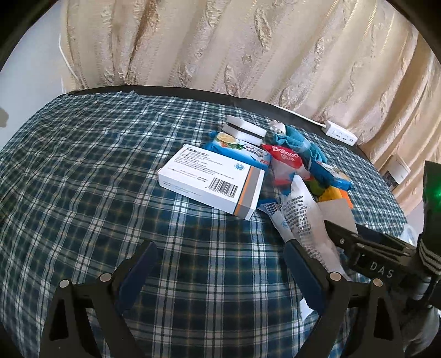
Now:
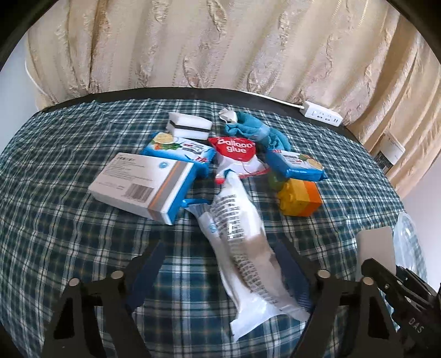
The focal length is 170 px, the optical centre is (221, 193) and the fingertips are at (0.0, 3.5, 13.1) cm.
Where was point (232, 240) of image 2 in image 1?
[302, 233]
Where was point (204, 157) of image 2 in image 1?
[265, 160]
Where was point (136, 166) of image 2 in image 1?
[212, 162]
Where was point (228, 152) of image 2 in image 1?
[283, 159]
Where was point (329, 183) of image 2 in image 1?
[351, 194]
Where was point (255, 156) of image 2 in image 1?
[303, 165]
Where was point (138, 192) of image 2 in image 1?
[223, 187]
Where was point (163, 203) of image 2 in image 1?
[250, 201]
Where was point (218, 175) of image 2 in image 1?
[277, 178]
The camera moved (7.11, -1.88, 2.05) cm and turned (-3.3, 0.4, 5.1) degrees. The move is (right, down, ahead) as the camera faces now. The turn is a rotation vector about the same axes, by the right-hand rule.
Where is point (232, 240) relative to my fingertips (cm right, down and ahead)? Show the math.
Match in image 1: (302, 233)
Lens distortion: too large to triangulate
Depth by eye ≈ 11.6 cm
Right of the camera = (x - centre x) · depth / focal length = (232 - 221) · 11.6 / 170 = 0.8 cm
Down from the camera = (y - centre y) · depth / focal length = (240 - 193) · 11.6 / 170 = 3.2 cm
Offset = (right, down, depth) - fingertips = (0.8, 3.2, 11.6) - (0.0, 3.5, 13.1) = (0.8, -0.3, -1.5) cm
If I closed now, would that point be between the fingertips? yes
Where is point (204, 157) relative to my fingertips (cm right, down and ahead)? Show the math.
Match in image 1: (265, 160)
Lens distortion: small
Corrected for the turn = (265, 160) rotated by (3.3, -0.4, -5.1) degrees = (261, 146)
Shift in x = 261 - 204 = 57 px
Pixels from centre = 261 - 221 = 40 px
Depth = (focal length · move right - pixels from centre · move ahead) / shift = (170 · 7.11 - 40 · 2.05) / 57 = (1208.7 - 82) / 57 = 1126.7 / 57 = 19.8 cm
Right of the camera ≈ -2.1 cm
Down from the camera ≈ -4.3 cm
Offset = (right, down, depth) - fingertips = (-2.1, -4.3, 19.8) - (0.0, 3.5, 13.1) = (-2.1, -7.8, 6.7) cm
If I closed now, would that point be between the fingertips? no
